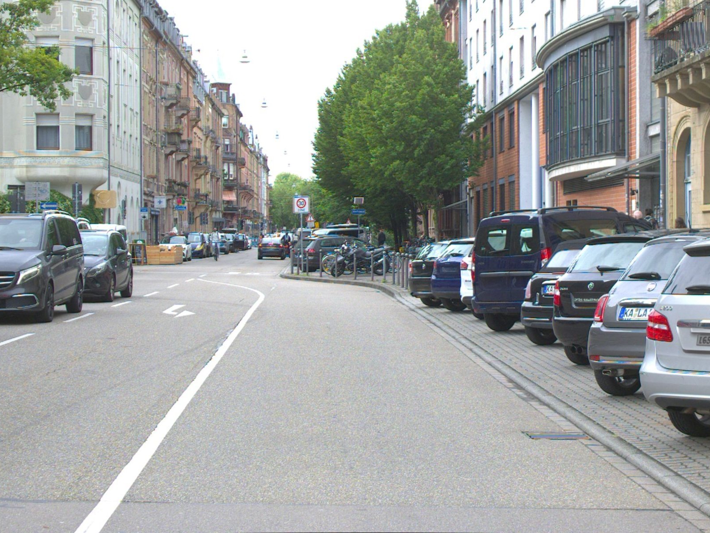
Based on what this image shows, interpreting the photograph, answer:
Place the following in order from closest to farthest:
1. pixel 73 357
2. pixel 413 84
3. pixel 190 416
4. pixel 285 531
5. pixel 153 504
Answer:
pixel 285 531, pixel 153 504, pixel 190 416, pixel 73 357, pixel 413 84

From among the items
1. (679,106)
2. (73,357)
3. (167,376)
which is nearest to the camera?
(167,376)

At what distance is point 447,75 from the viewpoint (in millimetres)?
67947

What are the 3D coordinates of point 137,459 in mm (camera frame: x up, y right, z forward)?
(-1299, -1475, 10311)

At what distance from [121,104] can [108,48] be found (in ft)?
10.3

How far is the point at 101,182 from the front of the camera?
74153 mm

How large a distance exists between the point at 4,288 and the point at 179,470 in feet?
51.2

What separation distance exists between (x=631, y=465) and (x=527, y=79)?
189ft

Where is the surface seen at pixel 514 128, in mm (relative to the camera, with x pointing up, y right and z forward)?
(6636, 7732, 73652)

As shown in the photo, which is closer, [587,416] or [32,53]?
[587,416]

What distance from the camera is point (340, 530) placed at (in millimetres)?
8039

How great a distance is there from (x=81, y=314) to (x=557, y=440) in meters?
17.4

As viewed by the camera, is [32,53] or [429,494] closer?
[429,494]

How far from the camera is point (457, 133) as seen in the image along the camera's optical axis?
7145 centimetres

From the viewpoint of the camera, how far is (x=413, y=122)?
68560 mm

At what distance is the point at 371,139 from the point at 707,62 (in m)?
46.2

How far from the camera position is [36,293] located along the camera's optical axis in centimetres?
2512

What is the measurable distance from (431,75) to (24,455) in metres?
60.0

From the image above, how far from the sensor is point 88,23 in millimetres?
72985

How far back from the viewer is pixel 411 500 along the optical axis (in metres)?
9.03

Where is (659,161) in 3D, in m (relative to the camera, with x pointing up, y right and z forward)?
(2.74, 8.02, 40.09)

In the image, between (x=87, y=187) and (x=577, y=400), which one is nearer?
(x=577, y=400)

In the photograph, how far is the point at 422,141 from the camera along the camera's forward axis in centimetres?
6768
